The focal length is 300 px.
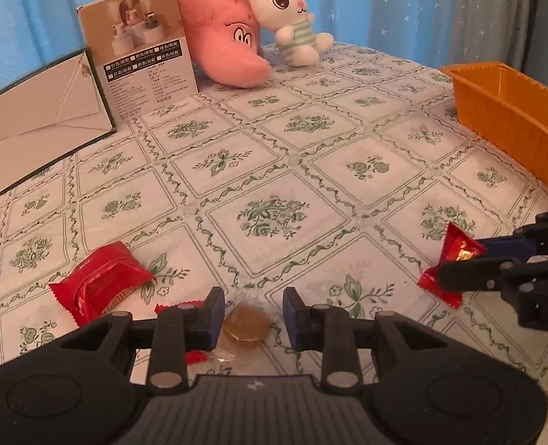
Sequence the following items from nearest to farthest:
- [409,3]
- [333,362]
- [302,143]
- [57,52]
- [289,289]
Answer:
[333,362] → [289,289] → [302,143] → [57,52] → [409,3]

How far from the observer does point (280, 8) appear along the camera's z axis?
0.376 meters

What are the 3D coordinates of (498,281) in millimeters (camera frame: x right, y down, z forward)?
(121, 32, 126)

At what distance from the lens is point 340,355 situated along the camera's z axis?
7.1 centimetres

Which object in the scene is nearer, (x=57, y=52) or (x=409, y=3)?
(x=57, y=52)

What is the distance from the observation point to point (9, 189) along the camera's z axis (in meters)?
0.287

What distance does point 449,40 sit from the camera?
2.727 feet

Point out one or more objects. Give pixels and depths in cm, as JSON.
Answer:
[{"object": "pink plush", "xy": [226, 55], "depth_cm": 37.7}, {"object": "carton", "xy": [141, 71], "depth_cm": 34.5}, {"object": "red snack packet", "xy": [101, 280], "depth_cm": 16.2}, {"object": "candy", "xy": [458, 248], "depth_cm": 16.5}, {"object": "white rabbit plush", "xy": [287, 18], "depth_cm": 39.2}, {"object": "white box", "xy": [24, 143], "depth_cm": 27.7}]

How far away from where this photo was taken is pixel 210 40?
0.380 m

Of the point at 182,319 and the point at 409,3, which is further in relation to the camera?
the point at 409,3

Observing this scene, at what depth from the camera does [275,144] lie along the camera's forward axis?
28.9 cm

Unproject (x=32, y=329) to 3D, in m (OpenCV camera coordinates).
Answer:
(-0.176, 0.081, 0.159)

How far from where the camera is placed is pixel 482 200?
0.727 ft

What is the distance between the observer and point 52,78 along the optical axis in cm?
26.0

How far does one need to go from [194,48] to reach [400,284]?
0.423m

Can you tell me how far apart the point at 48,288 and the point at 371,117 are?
363mm

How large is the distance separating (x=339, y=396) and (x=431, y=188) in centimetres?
22.6

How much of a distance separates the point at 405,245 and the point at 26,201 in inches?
15.35
